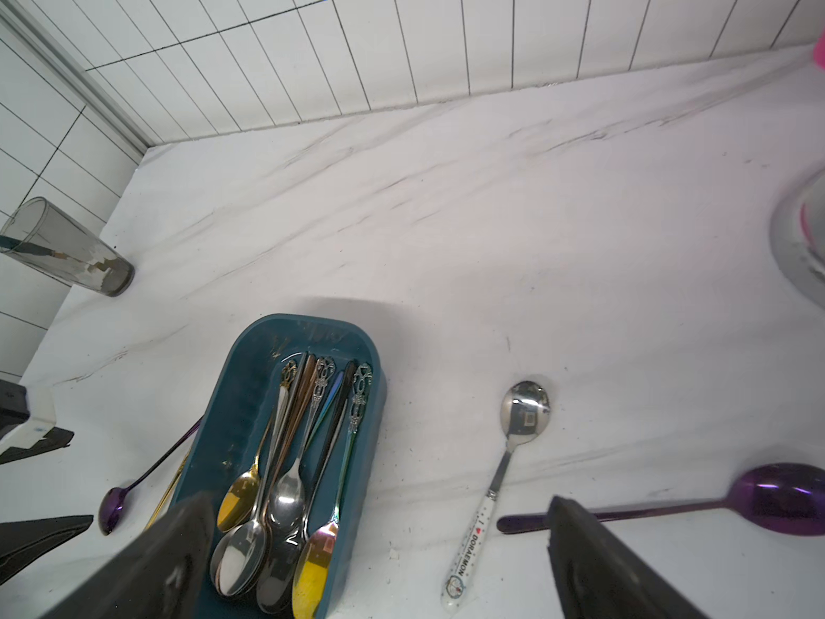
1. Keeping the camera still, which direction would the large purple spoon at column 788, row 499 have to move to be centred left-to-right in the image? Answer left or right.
Left
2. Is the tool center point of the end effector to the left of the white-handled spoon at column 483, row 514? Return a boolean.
True
